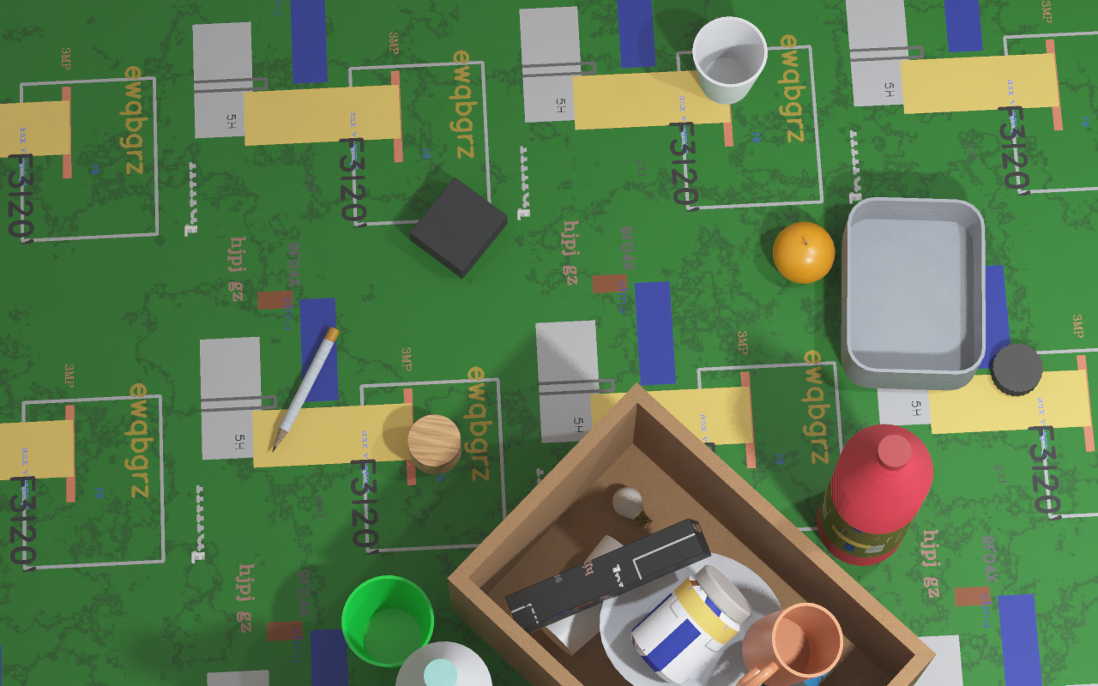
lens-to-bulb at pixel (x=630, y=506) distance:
307 cm
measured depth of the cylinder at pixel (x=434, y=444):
308 cm
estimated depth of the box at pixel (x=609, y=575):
294 cm
